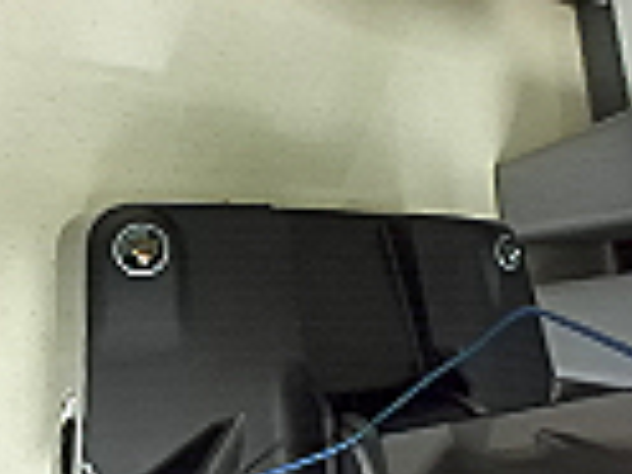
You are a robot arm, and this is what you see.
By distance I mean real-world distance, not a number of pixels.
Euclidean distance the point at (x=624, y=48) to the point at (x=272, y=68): 1082 mm
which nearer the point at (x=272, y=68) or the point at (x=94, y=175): The point at (x=94, y=175)
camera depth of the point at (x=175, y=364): 458 mm
